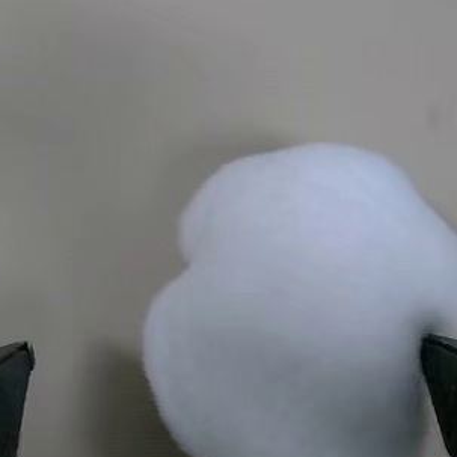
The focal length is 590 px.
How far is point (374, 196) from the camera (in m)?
0.097
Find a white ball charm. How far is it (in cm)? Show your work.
Pixel: (305, 328)
Edges: (183, 271), (419, 368)
Span in pixels = sqrt((419 - 183)**2 + (368 - 271)**2) = 255 px
Physical span ~ 4.1 cm
Distance = focal length * physical span / span in pixels = 590 * 4.1 / 255 = 9.5 cm
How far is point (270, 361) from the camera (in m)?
0.089
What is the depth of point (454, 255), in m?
0.103
